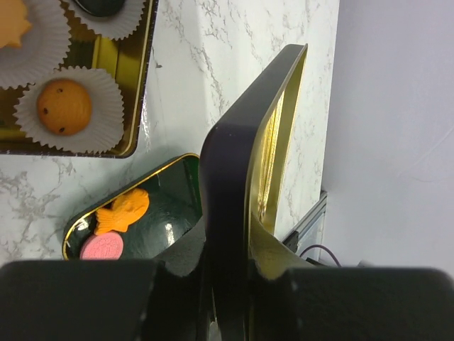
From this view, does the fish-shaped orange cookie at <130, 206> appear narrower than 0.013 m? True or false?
False
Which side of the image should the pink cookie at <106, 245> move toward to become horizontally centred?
right
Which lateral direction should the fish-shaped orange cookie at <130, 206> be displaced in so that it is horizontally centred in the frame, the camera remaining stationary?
right
